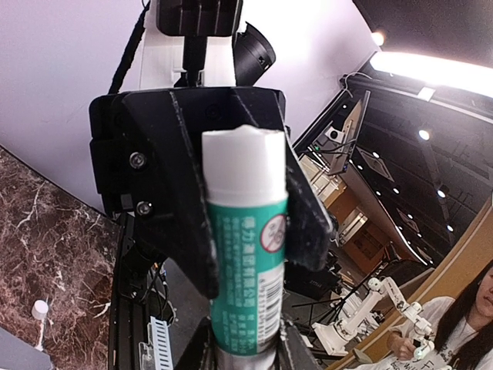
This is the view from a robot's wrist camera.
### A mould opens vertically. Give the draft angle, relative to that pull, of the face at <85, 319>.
90 deg

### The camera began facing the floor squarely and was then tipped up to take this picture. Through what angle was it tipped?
81 deg

